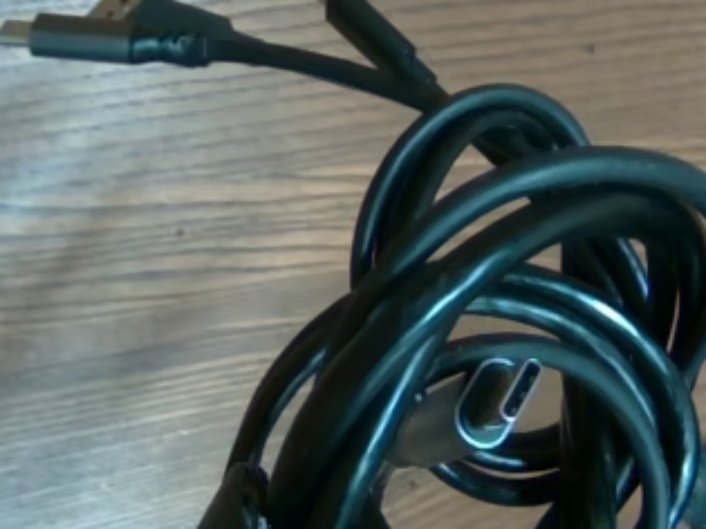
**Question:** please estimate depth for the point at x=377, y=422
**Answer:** 9.0 centimeters

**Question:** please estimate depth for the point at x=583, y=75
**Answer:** 44.5 centimeters

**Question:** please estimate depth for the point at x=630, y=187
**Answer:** 11.9 centimeters

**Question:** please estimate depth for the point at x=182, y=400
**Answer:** 34.1 centimeters

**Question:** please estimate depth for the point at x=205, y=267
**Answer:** 34.1 centimeters

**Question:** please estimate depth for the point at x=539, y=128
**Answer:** 13.8 centimeters

